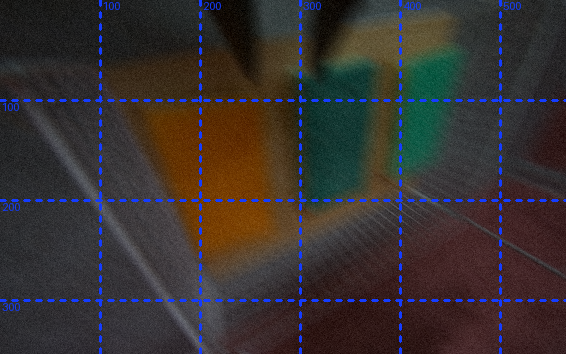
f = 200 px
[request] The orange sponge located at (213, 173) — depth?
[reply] About 13.7cm
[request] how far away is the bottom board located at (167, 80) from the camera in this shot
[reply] About 12.2cm
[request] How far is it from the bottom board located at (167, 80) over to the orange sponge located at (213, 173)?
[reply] About 5.9cm
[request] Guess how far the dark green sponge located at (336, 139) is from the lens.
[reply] About 16.8cm
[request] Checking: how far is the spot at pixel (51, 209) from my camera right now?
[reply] About 13.6cm
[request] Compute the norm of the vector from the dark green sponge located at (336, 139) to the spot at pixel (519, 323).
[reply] About 37.0cm
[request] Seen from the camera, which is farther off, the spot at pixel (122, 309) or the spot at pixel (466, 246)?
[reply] The spot at pixel (466, 246)
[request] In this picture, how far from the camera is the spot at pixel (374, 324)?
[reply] About 29.5cm
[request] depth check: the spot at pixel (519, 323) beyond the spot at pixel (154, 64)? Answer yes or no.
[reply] Yes
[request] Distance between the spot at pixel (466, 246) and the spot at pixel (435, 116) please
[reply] About 30.9cm
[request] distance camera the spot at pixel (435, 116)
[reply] About 21.2cm
